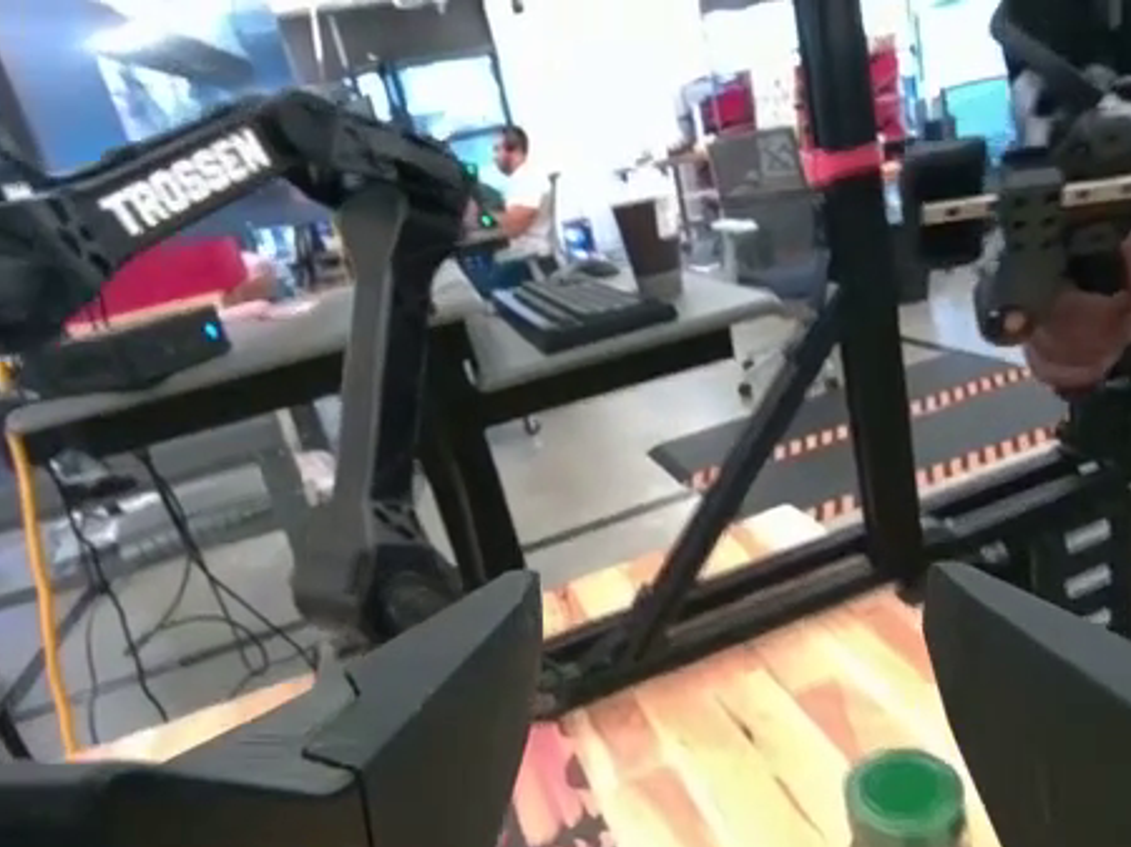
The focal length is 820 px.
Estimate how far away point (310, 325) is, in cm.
91.0
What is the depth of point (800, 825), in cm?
43.4
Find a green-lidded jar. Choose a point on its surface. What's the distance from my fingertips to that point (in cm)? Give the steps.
Where the fingertips would meet: at (745, 603), depth ≈ 11.0 cm
Green-lidded jar: at (906, 790), depth ≈ 30.6 cm
Forward = object depth - fingertip depth = 30.6 - 11.0 = 19.6 cm
Right of the fingertips ≈ 7.9 cm
Down from the fingertips ≈ 10.5 cm
Distance = √(forward² + right² + down²) = √(19.6² + 7.9² + 10.5²) = 23.6 cm
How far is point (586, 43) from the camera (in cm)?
422.3
